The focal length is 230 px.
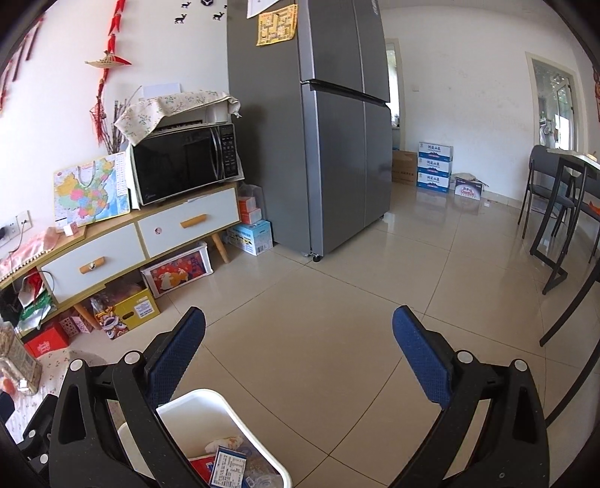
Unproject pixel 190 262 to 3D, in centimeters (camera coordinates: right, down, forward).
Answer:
(-51.3, 8.0, 99.5)

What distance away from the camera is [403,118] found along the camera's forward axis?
2.434m

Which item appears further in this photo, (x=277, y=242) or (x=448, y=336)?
(x=277, y=242)

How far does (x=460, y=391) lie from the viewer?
4.7 centimetres

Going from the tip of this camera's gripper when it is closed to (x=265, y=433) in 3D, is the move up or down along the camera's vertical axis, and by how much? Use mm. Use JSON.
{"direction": "down", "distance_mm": 427}

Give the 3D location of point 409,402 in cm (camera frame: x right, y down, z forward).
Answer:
(28.9, 41.7, 45.8)

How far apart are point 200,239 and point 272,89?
2.543ft

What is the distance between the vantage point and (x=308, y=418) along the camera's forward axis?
46.3 centimetres

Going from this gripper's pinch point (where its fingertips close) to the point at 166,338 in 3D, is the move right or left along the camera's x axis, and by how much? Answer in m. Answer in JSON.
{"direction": "left", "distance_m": 0.054}

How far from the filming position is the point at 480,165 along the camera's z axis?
6.526ft

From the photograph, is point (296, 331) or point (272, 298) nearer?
point (296, 331)

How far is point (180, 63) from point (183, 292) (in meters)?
1.193

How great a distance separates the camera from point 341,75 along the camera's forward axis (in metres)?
0.832

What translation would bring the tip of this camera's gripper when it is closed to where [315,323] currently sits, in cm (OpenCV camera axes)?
(5.1, 23.4, 64.4)

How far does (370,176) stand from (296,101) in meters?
0.633

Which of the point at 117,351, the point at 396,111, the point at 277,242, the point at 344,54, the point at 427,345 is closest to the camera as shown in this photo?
the point at 427,345

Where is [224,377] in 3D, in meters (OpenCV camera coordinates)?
(-0.223, 0.391, 0.580)

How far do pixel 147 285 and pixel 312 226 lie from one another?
809mm

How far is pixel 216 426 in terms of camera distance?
12.53 inches

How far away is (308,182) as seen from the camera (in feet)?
3.168

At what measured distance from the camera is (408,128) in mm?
2463

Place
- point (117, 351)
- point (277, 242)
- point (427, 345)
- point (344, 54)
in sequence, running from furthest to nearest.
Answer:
point (277, 242) → point (344, 54) → point (117, 351) → point (427, 345)

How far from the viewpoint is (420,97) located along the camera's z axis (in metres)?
2.164

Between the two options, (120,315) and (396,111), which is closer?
(120,315)

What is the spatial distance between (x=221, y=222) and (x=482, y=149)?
2.824 meters

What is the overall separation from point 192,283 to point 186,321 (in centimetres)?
104.1

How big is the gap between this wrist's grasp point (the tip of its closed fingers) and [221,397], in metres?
0.278
